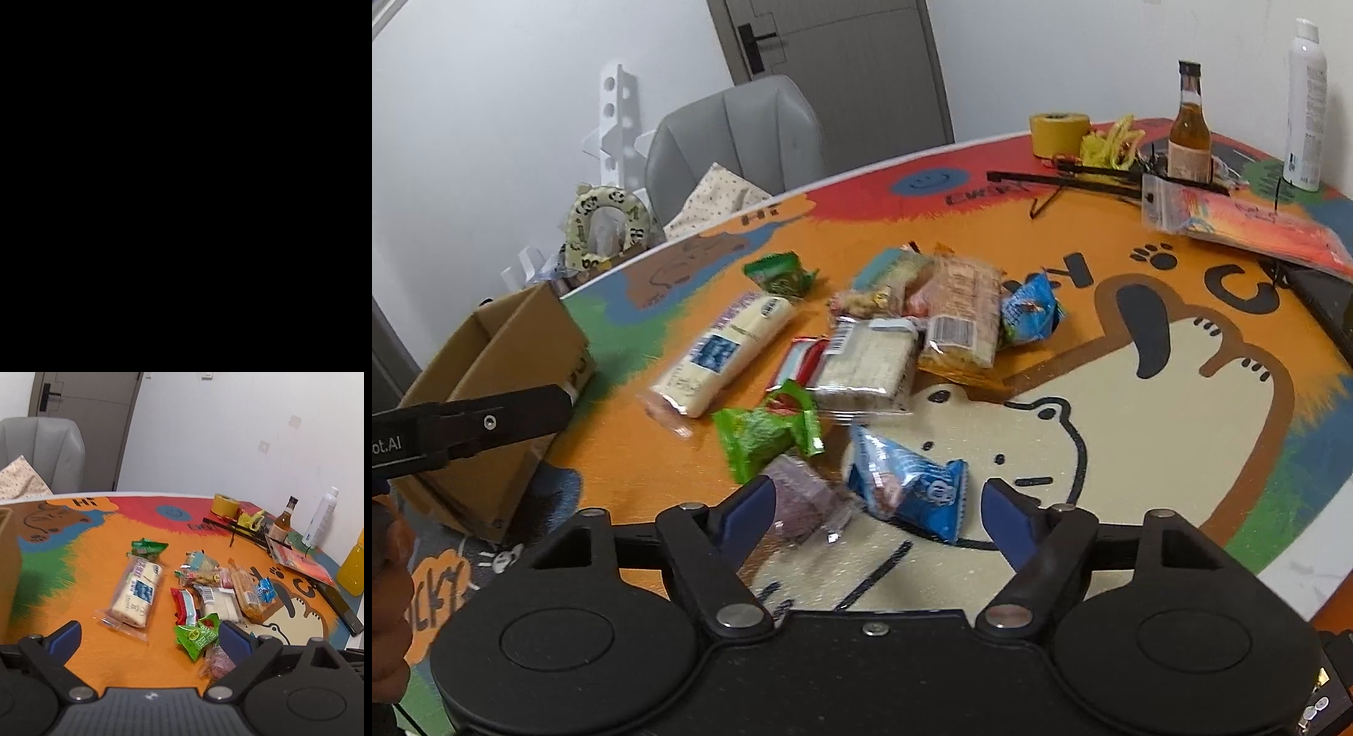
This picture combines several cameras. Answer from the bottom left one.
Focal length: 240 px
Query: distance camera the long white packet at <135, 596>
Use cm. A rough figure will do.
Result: About 27 centimeters
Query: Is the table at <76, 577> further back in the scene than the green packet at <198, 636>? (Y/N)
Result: Y
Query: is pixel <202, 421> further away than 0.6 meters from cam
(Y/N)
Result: Y
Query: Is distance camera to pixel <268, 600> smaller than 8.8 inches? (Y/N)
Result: N
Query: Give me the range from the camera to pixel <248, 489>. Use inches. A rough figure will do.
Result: About 43 inches
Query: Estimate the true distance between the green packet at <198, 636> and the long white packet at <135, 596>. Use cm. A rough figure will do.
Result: About 9 centimeters
